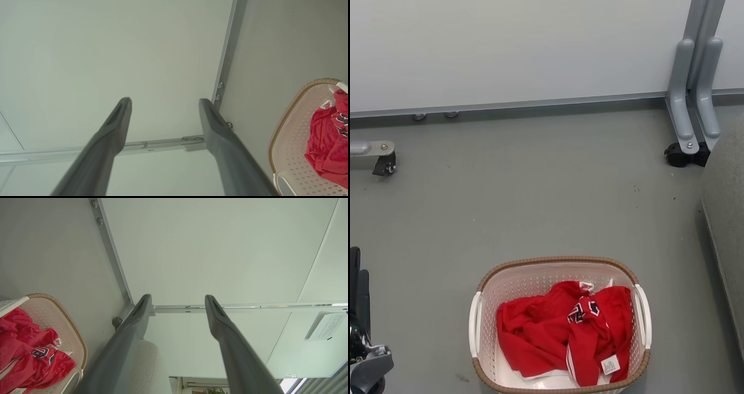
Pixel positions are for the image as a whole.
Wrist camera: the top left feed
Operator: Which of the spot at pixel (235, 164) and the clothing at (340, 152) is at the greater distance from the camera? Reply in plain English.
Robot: The clothing at (340, 152), I'd say.
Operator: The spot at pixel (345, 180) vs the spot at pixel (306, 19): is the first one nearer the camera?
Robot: Yes
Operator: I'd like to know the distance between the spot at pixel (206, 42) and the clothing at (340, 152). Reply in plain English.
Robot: 0.610 m
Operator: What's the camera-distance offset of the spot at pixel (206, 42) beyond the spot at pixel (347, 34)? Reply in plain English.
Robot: Approximately 0.400 m.
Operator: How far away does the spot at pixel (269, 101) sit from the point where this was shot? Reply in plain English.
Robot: 0.692 m or so.
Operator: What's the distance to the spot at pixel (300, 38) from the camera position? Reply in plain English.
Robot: The depth is 0.537 m.
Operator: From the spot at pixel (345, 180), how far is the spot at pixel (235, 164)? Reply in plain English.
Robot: That's roughly 0.488 m.
